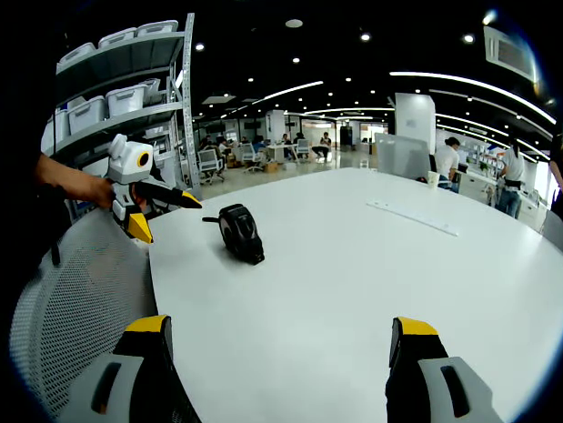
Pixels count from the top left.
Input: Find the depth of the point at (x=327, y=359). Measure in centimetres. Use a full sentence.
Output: In this image, the depth of the point at (x=327, y=359) is roughly 14.7 centimetres.
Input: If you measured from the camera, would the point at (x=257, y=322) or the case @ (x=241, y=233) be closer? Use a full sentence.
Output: When the point at (x=257, y=322) and the case @ (x=241, y=233) are compared by distance to the camera, the closer is the point at (x=257, y=322).
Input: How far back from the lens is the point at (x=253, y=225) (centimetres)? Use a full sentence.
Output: The estimated depth of the point at (x=253, y=225) from the camera is 31.5 centimetres.
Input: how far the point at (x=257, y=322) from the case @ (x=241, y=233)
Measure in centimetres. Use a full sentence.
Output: Between the point at (x=257, y=322) and the case @ (x=241, y=233), the distance is 14.5 centimetres.
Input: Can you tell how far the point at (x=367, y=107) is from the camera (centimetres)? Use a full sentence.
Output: The point at (x=367, y=107) is at a depth of 488.4 centimetres.
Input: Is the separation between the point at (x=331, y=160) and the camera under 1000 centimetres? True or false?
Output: True.
